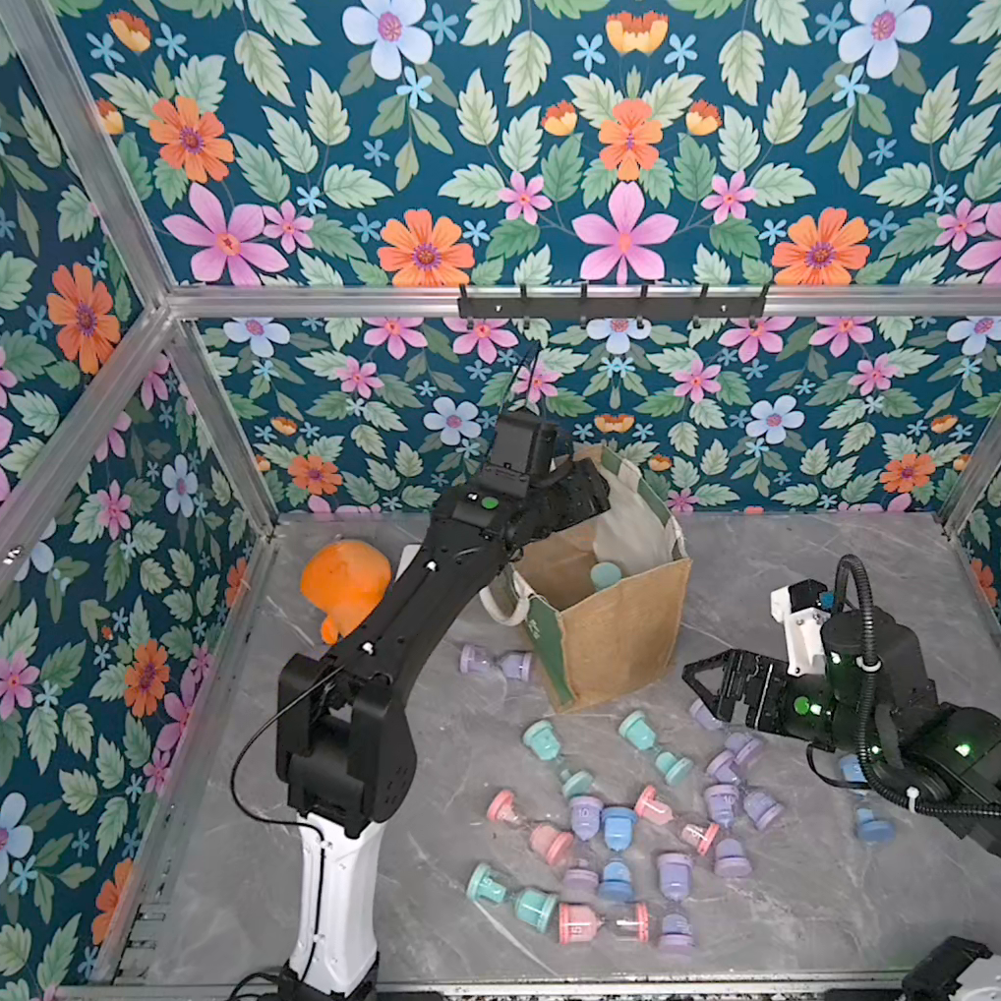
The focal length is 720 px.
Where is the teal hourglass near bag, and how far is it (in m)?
(576, 784), 0.891 m
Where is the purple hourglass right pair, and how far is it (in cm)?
(764, 811), 87.2 cm
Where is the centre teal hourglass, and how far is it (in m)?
(634, 726), 0.952 m
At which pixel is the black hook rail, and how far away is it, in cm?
(645, 308), 93.4 cm
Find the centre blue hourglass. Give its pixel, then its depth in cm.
(618, 822), 87.7 cm
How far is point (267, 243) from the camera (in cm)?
90.1
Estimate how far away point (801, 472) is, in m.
1.201
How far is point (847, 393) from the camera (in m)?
1.086
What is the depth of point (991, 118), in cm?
80.0
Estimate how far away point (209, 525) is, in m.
1.109
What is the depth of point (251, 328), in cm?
99.1
